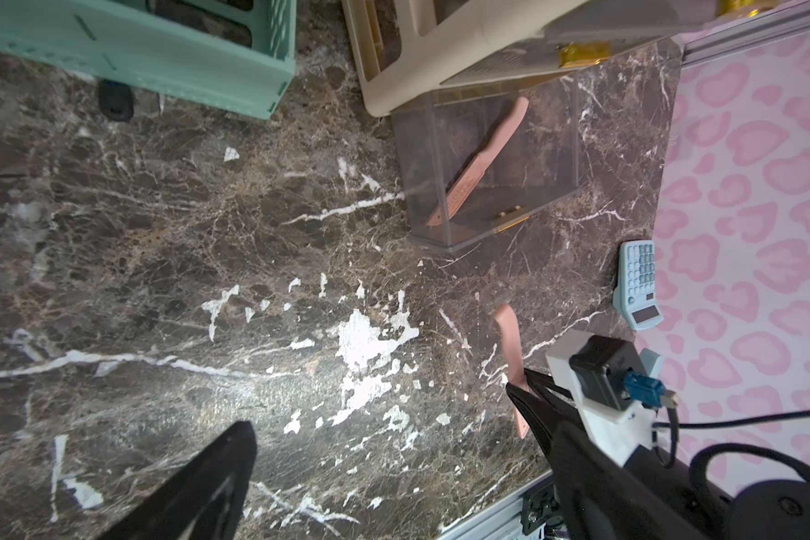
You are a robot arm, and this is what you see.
How far ahead of the fingertips is the open drawer @ <560, 136>, measured along the gripper's pointing direction in centimeters? Answer in JSON.
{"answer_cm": 37.8}
Check: the open drawer @ <560, 136> lies to the left of the end effector? Answer in JSON.
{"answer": false}
How far up or down in the gripper frame must the TCP shift to be aligned with the open drawer @ <560, 136> in centimeters? Answer in JSON. Positive means up.
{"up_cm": 4.9}
